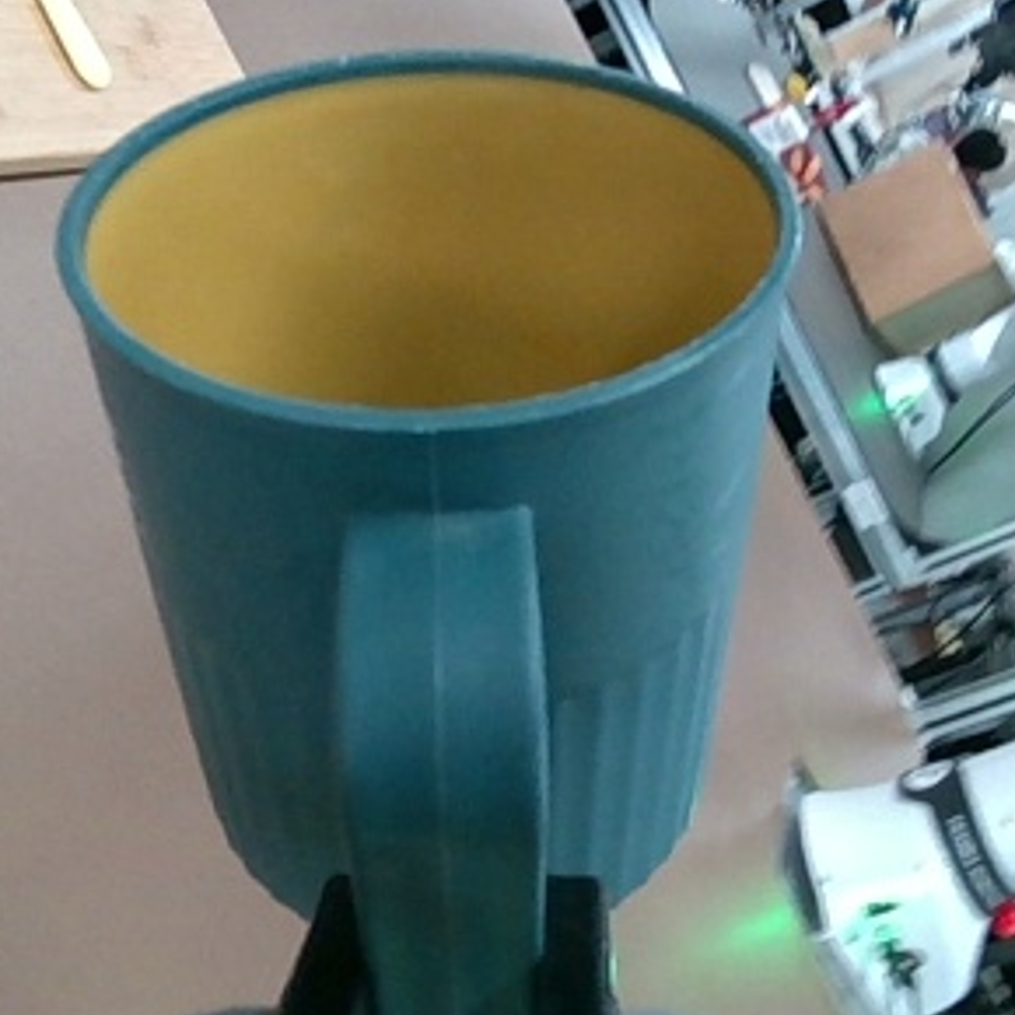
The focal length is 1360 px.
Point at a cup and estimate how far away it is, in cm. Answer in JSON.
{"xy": [432, 313], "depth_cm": 19.2}
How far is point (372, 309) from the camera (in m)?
0.190
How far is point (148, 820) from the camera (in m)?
0.480
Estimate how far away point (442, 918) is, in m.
0.123
